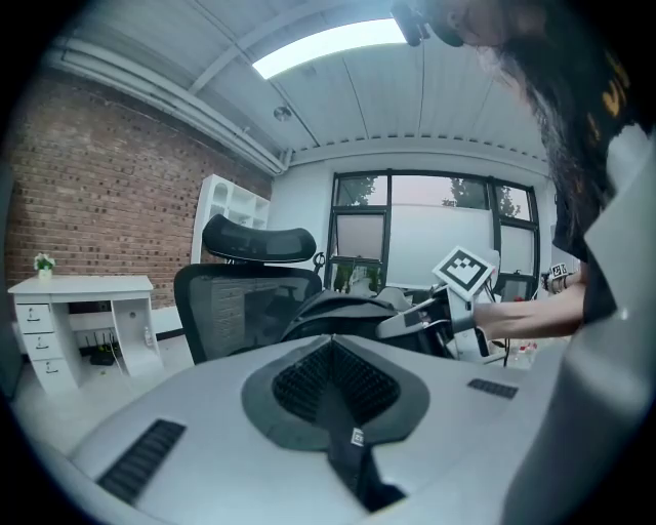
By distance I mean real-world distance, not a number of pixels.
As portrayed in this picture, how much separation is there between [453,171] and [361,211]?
1643 mm

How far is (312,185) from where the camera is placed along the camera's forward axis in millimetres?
2316

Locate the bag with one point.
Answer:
(338,308)

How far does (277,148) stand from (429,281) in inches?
127.61

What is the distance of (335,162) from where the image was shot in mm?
2182

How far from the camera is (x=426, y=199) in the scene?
6.604 ft

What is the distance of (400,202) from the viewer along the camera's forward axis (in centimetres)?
214.6

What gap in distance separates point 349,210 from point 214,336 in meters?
2.325

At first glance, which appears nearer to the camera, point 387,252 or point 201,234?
point 201,234

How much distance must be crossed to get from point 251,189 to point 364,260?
6.974 ft

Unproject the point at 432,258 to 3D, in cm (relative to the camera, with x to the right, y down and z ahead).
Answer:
(148.2, -2.6, 199.3)

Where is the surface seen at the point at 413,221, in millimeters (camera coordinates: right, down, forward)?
(1243, -571, 2081)

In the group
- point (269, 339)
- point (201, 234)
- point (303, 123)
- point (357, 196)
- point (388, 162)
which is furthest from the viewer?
point (357, 196)

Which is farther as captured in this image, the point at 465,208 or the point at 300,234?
the point at 465,208

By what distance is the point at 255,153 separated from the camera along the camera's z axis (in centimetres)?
179.6

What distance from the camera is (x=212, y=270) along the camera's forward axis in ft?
1.388

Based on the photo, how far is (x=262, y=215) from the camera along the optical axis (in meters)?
2.244

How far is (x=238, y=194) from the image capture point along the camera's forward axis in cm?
179.7
